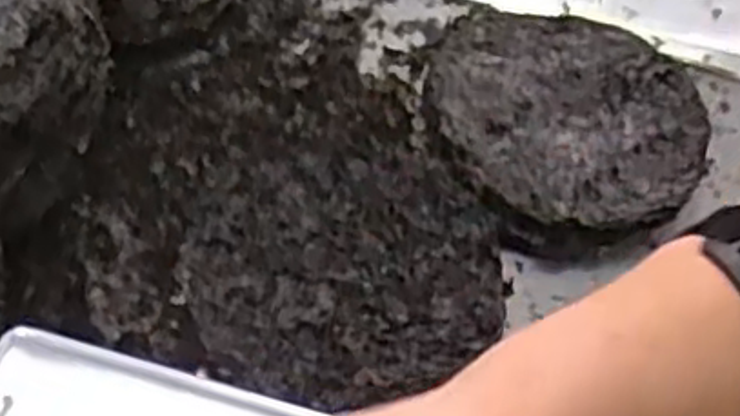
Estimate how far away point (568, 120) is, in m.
0.795
